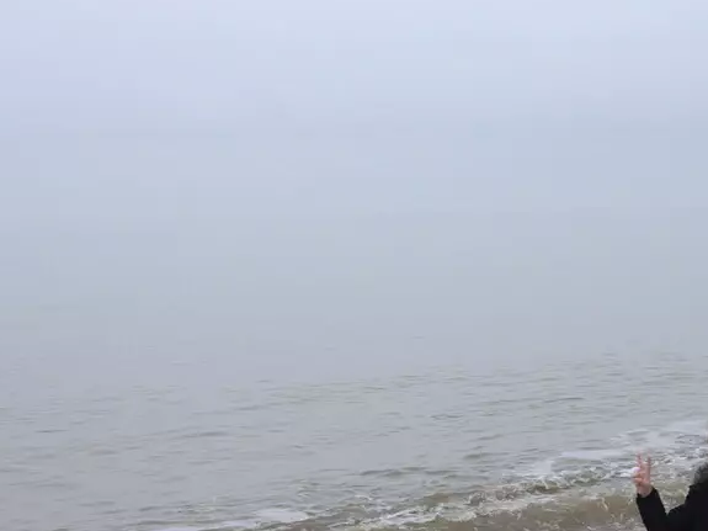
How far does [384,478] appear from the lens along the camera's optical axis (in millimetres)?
18422

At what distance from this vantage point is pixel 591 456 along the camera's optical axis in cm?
1882

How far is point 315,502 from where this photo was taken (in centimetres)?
1712

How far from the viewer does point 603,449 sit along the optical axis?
1943cm

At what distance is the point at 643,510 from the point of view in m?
6.07

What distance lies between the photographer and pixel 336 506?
16.7m

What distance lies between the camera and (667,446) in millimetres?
19530

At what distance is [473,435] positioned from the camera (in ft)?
71.3

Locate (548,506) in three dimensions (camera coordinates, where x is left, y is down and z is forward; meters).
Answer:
(-2.33, 2.92, 15.15)

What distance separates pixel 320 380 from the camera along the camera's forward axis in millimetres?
30491
